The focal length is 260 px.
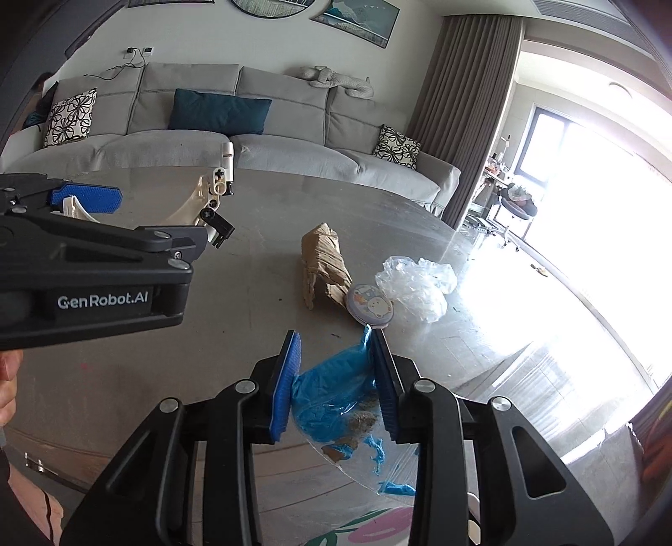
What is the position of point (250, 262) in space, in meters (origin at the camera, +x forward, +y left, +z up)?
(0.302, 0.103, 0.019)

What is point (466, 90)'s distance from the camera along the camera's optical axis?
1.689 meters

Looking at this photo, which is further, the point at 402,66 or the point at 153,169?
the point at 402,66

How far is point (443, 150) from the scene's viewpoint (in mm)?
2062

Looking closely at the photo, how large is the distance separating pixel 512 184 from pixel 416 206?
9.771 feet

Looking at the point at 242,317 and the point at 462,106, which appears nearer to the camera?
the point at 242,317

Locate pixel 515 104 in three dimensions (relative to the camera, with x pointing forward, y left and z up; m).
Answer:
(2.613, -2.812, 2.717)

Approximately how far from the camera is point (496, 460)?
43 millimetres

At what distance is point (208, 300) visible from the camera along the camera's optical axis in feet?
0.759

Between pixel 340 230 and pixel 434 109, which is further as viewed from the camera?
pixel 434 109

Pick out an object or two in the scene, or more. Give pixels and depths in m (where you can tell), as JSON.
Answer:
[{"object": "crumpled blue plastic wrapper", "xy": [332, 395], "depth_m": 0.093}, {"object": "grey sofa", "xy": [157, 112], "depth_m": 1.080}, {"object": "crumpled clear plastic bag", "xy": [416, 286]}, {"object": "crumpled brown paper package", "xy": [326, 265], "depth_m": 0.249}]

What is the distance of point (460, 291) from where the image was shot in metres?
0.397

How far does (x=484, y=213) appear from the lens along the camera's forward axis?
3.322 m

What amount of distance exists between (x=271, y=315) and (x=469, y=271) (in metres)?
0.416

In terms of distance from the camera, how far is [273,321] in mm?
237

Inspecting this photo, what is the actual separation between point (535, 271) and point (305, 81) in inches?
118.65

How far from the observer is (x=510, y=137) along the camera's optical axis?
2.833m

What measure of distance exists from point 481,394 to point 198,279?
0.328 meters
